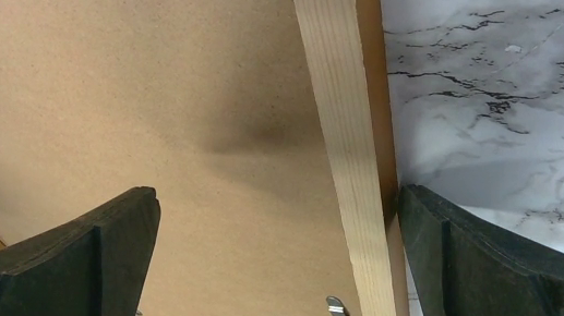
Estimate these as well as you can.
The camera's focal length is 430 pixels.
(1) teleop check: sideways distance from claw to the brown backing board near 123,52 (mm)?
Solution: 55 left
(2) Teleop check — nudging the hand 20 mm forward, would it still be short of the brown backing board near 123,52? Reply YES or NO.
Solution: YES
